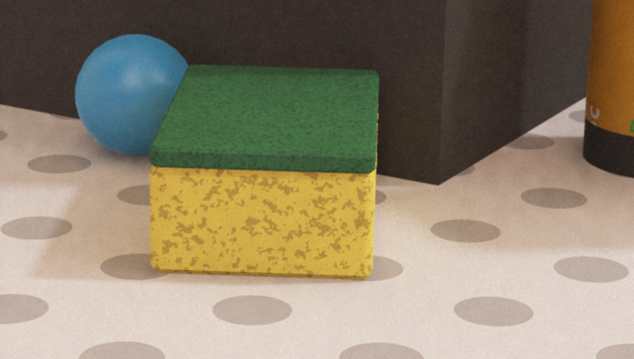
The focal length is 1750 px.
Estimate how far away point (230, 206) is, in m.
0.503
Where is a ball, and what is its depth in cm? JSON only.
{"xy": [128, 91], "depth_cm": 59.9}
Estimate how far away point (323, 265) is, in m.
0.508
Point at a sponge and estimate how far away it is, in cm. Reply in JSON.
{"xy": [266, 173], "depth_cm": 50.1}
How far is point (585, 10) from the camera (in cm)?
69.6
